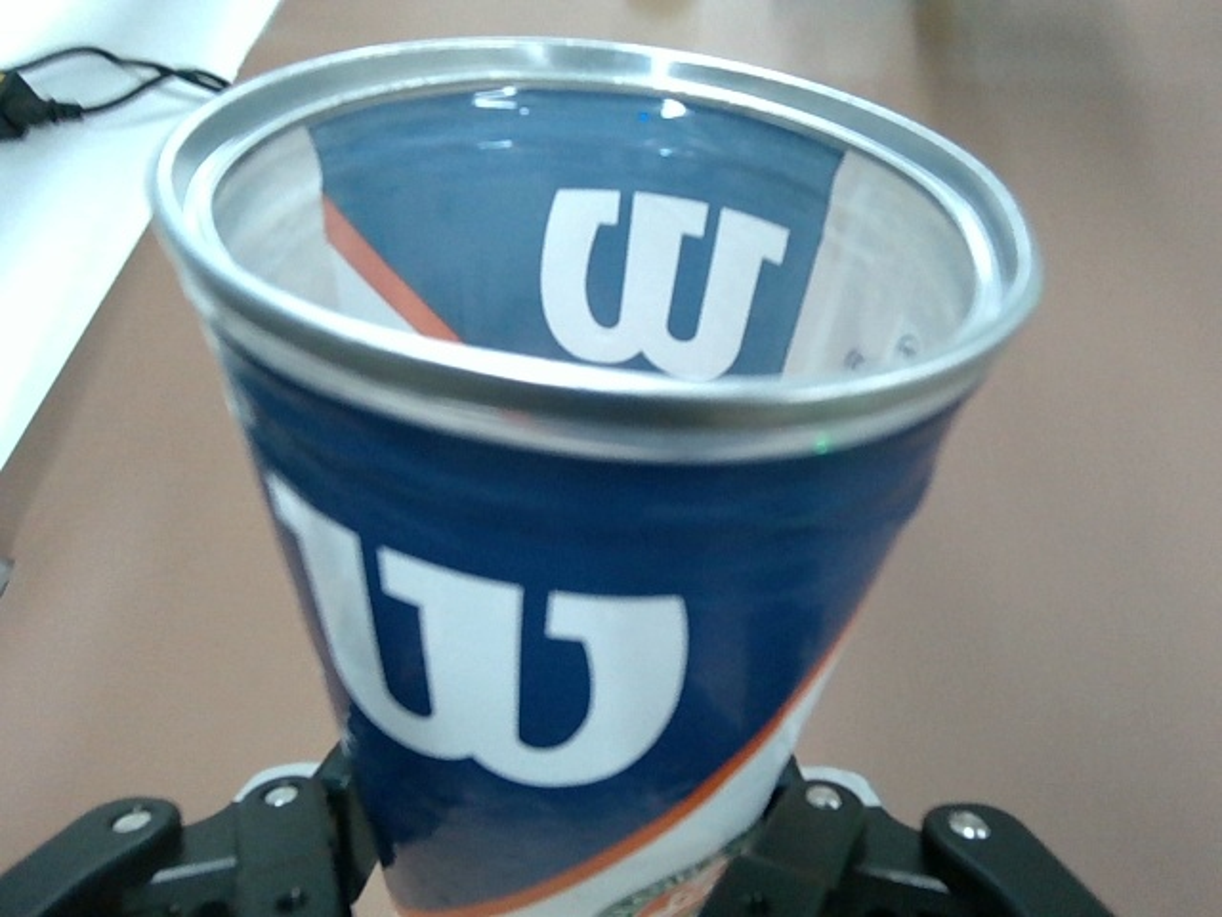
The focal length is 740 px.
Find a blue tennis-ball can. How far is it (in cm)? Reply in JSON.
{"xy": [604, 339], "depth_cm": 16.2}
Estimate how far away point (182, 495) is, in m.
0.387
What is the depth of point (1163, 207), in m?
0.434
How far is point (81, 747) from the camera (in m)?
0.330
